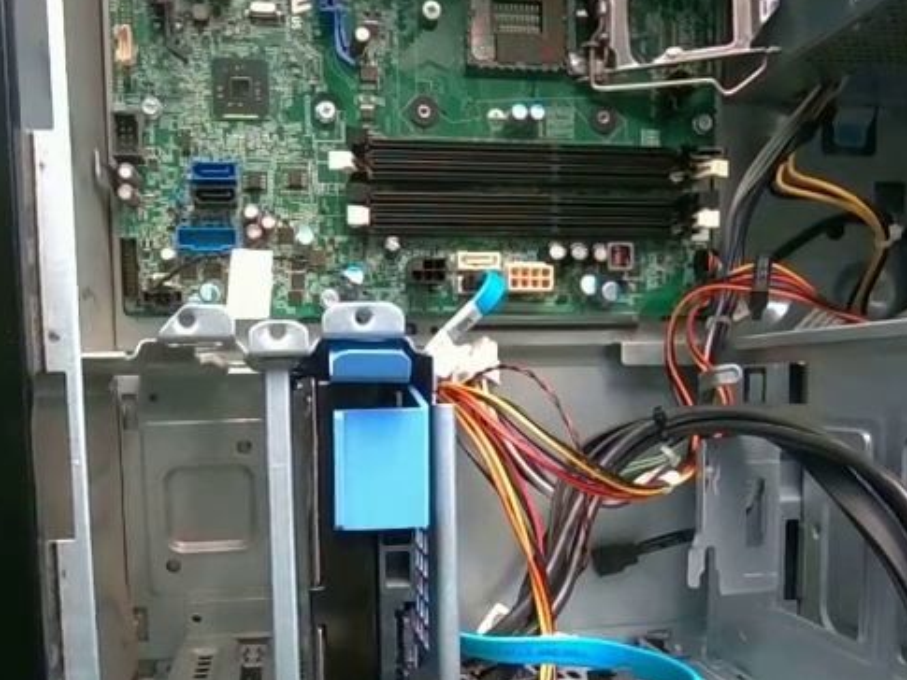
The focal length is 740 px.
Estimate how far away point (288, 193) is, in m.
0.288
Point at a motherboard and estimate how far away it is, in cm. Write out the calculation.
Pixel: (397, 141)
Opposite edges: (111, 155), (711, 155)
Apparent size = 711 - 111 = 600 px
Physical size ≈ 23.6 cm
Distance from the camera = focal length × physical size / apparent size = 740 × 23.6 / 600 = 29.1 cm
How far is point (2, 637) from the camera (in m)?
0.135
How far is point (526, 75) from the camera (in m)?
0.298
